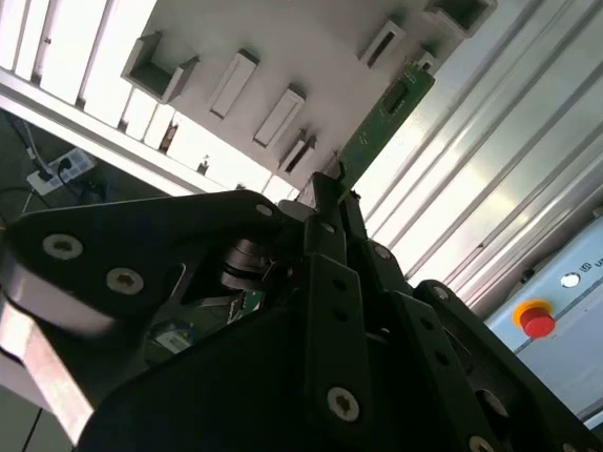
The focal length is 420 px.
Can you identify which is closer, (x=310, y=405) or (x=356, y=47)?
(x=310, y=405)

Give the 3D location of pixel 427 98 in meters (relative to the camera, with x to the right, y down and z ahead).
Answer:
(0.106, -0.108, 0.351)

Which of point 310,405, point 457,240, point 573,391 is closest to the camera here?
point 310,405

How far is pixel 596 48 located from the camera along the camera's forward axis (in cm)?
32.5

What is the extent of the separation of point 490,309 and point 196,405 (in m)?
0.466

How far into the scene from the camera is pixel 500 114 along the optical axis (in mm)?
354

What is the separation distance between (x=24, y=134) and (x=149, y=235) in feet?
4.802

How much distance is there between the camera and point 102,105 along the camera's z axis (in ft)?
1.196

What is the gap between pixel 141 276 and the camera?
0.075 m

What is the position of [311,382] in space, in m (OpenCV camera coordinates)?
(0.002, 0.024, 0.064)

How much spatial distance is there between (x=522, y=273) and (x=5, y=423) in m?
1.617

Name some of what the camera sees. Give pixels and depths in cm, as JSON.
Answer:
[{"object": "ram", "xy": [382, 119], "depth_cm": 16.0}, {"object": "plate", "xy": [314, 40], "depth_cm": 32.4}, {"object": "red button", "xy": [535, 320], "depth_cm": 39.2}]

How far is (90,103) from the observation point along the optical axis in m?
0.364

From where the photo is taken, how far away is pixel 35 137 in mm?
1265

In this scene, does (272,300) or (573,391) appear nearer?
(272,300)

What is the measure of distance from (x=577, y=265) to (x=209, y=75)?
14.60 inches

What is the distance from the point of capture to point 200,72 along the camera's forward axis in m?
0.340

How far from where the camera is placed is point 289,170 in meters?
0.367
